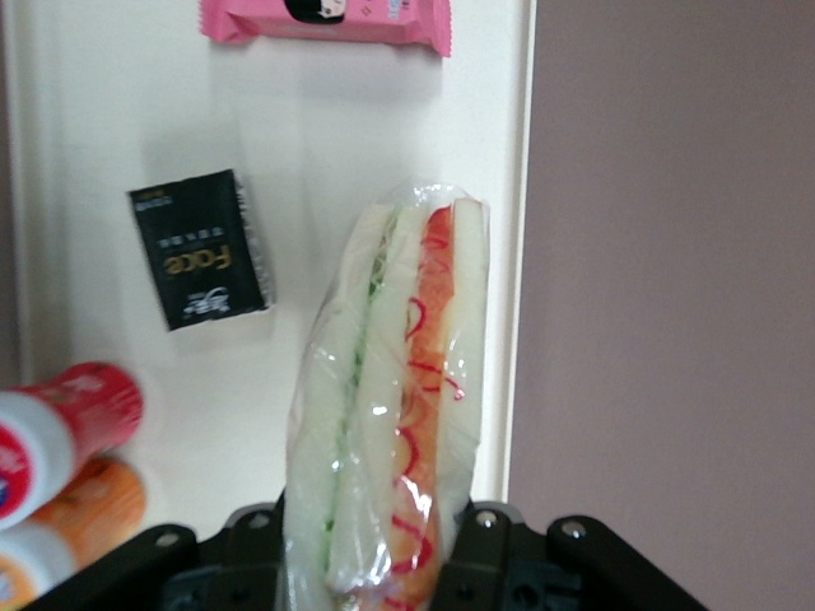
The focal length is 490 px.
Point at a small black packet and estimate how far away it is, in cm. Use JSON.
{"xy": [196, 236], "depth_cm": 23.8}
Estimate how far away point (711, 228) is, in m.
0.280
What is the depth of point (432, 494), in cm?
10.8
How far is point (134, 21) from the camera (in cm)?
25.3
